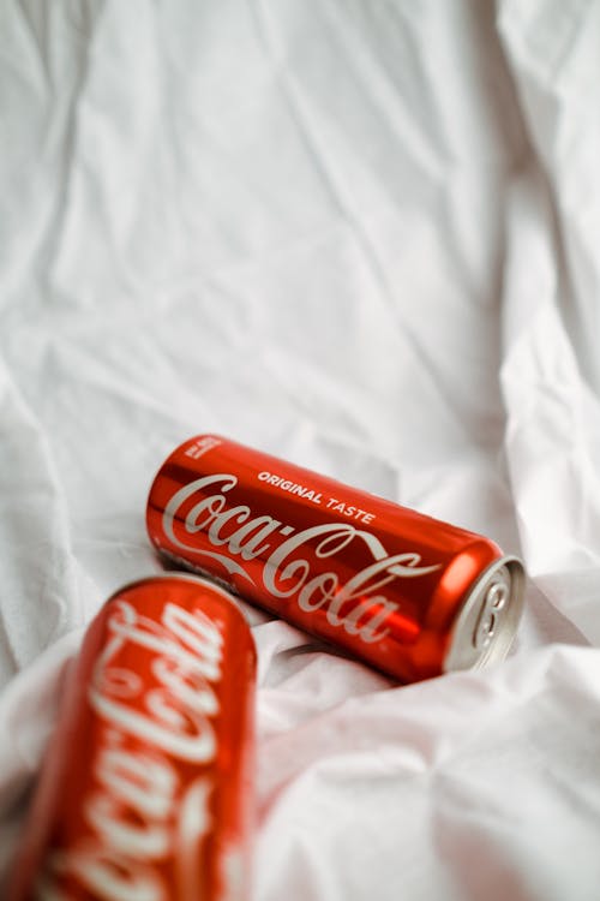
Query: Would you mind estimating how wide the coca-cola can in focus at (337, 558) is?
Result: 5.5 centimeters
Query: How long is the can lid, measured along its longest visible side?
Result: 4.5 centimeters
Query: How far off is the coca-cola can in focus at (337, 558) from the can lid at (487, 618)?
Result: 5.9 centimeters
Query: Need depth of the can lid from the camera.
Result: 45.0 centimeters
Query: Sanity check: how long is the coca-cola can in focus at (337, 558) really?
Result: 14.5 centimeters
